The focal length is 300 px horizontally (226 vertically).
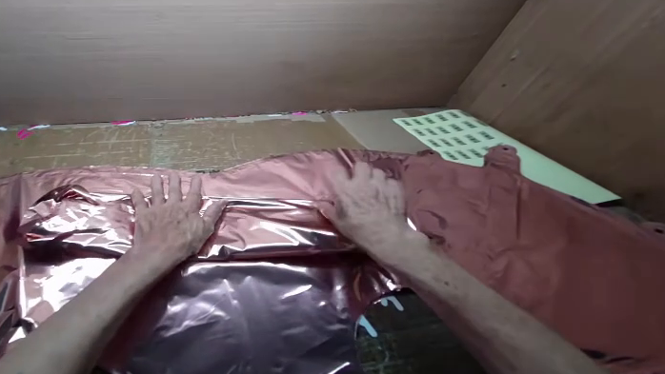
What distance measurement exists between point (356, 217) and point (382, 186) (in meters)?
0.064

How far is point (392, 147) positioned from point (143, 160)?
839mm

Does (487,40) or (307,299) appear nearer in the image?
(307,299)

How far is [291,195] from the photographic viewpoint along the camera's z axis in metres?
0.462

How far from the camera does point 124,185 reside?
38.2 cm

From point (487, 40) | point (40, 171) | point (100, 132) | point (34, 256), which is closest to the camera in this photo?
point (34, 256)

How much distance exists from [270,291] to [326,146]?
1.072 ft

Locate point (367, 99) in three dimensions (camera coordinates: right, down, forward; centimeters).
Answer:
(8.1, -25.7, 70.3)

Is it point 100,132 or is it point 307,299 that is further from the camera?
point 100,132

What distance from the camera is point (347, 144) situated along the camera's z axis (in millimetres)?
588

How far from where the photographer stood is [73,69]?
0.357m

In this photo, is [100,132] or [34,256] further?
[100,132]

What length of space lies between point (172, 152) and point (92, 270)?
0.833 ft

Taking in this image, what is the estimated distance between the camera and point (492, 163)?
0.639m

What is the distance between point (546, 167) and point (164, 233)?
0.623m

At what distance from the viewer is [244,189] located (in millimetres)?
447

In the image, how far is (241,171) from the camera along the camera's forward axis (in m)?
0.469

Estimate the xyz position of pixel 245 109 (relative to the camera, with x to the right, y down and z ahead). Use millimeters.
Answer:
(-166, -208, 587)

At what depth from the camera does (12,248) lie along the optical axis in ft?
0.895

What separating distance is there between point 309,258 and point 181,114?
0.417m

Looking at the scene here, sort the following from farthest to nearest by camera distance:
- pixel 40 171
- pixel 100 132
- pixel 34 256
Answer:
pixel 100 132, pixel 40 171, pixel 34 256

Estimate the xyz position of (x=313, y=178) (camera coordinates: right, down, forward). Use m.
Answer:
(-0.027, -0.017, 0.497)

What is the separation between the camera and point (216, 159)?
0.476m
